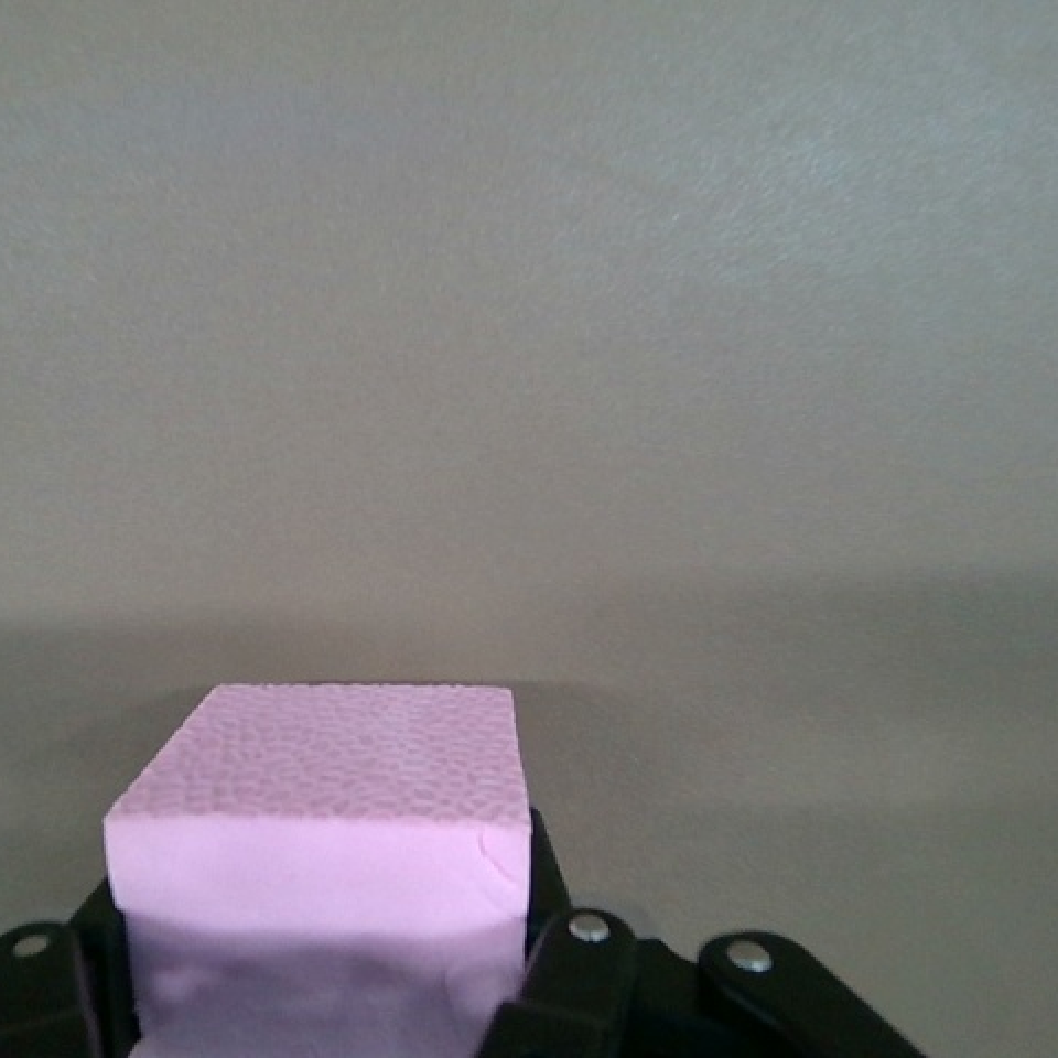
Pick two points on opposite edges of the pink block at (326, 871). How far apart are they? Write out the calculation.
True span: about 5.9 cm
Edge pixels: (109, 871), (527, 871)
Span in the image = 527 - 109 = 418 px
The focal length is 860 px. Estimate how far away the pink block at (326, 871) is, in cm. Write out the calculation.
Distance from the camera = focal length * true span / span in the image = 860 * 5.9 / 418 = 12.1 cm
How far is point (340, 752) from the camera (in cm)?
13.7
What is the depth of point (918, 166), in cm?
16.6
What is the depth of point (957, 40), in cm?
16.6
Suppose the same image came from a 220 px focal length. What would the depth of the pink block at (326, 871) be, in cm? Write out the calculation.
Distance from the camera = focal length * true span / span in the image = 220 * 5.9 / 418 = 3.1 cm
